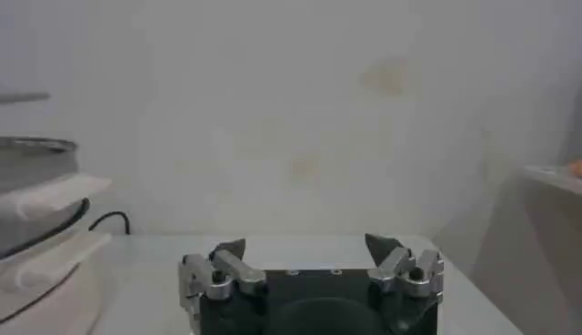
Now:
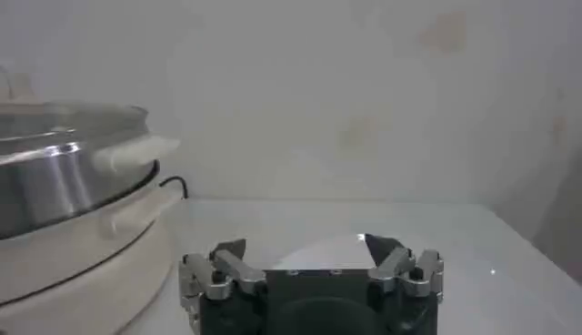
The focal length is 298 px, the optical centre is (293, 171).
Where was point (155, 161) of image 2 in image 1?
[84, 200]
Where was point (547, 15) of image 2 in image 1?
[467, 69]
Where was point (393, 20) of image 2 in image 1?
[336, 64]
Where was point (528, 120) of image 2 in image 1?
[459, 159]
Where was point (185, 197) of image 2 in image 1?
[127, 234]
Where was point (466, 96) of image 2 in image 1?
[405, 136]
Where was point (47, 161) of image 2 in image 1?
out of view
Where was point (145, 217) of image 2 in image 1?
[60, 266]
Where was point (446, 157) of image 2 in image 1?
[388, 192]
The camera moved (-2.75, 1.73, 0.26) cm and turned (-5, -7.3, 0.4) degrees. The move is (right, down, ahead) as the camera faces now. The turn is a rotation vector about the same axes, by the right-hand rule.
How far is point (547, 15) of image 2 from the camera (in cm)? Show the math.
Match in image 1: (467, 69)
Lens distortion: small
Without the rotation = (467, 69) rotated by (5, 7.3, -0.4) degrees = (529, 26)
Shift in x = 529 - 547 = -18 px
Pixels from centre = 529 - 293 = 236 px
Depth = (focal length * move right - pixels from centre * move ahead) / shift = (298 * (-2.75) - 236 * 0.26) / (-18) = (-819.5 - 61.36) / (-18) = -880.86 / (-18) = 48.9 cm
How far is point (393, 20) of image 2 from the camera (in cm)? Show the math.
Match in image 1: (336, 64)
Lens distortion: small
Without the rotation = (336, 64) rotated by (5, 7.3, -0.4) degrees = (377, 30)
Shift in x = 377 - 393 = -16 px
Pixels from centre = 377 - 293 = 84 px
Depth = (focal length * move right - pixels from centre * move ahead) / shift = (298 * (-2.75) - 84 * 0.26) / (-16) = (-819.5 - 21.84) / (-16) = -841.34 / (-16) = 52.6 cm
